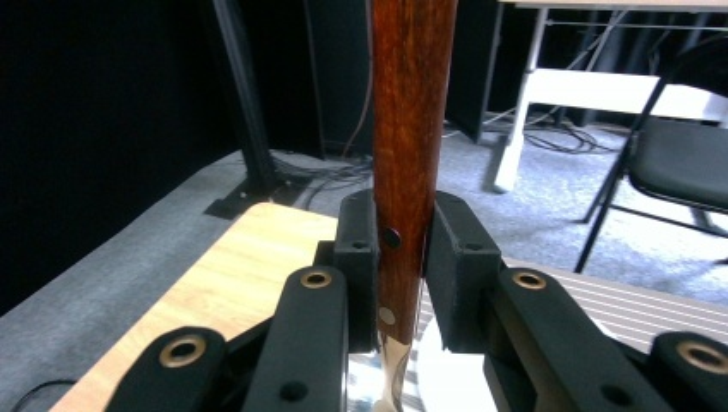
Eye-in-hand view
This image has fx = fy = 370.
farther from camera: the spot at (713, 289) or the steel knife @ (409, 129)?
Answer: My answer is the spot at (713, 289).
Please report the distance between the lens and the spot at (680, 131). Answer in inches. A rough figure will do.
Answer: About 40 in from the camera.
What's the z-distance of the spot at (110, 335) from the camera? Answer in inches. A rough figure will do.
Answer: The camera is 43 in from the spot at (110, 335).
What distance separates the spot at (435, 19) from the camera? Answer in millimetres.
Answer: 66 mm from the camera.
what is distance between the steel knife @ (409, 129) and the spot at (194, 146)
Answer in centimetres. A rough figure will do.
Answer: Just about 148 cm.
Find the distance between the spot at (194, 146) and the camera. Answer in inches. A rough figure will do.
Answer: The camera is 55 in from the spot at (194, 146).
